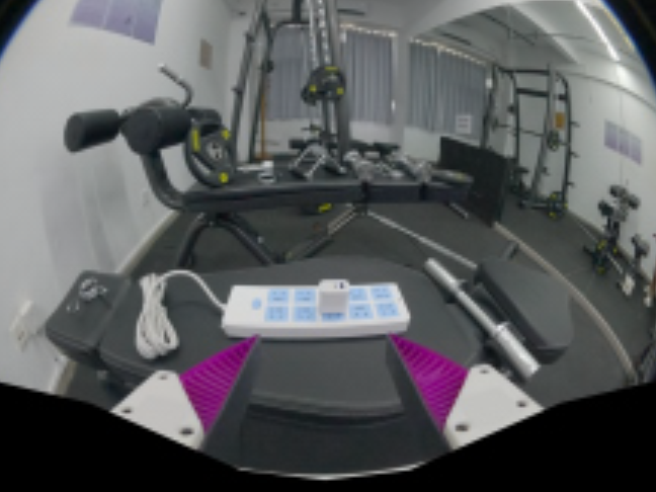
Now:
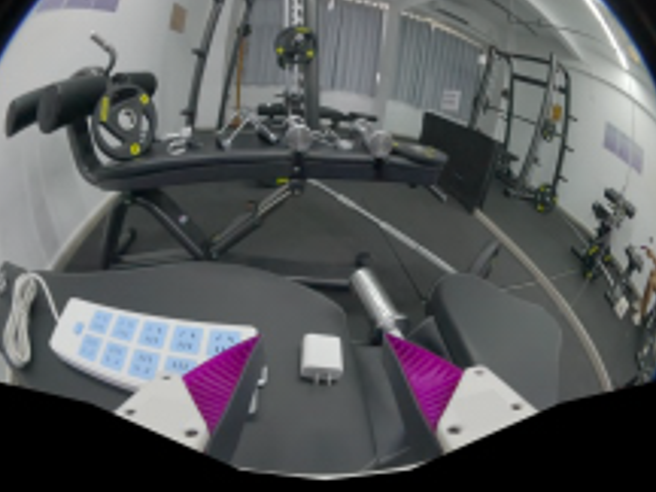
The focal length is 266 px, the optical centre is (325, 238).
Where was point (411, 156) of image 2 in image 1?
[446, 180]
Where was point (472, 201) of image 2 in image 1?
[490, 216]
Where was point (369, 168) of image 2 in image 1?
[416, 192]
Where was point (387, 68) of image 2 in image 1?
[400, 95]
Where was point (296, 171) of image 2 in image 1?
[362, 197]
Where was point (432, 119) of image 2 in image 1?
[448, 143]
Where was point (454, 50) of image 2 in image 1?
[460, 71]
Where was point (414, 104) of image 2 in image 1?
[429, 129]
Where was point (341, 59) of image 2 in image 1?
[358, 90]
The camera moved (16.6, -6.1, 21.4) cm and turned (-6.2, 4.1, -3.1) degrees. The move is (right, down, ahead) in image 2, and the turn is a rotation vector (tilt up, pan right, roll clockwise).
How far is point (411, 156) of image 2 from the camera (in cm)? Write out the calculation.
Same point in image 1: (446, 180)
Lens distortion: too large to triangulate
Depth by eye: about 75.4 cm
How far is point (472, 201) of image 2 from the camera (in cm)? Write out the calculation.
Same point in image 1: (490, 216)
Lens distortion: too large to triangulate
Depth by eye: about 201.8 cm
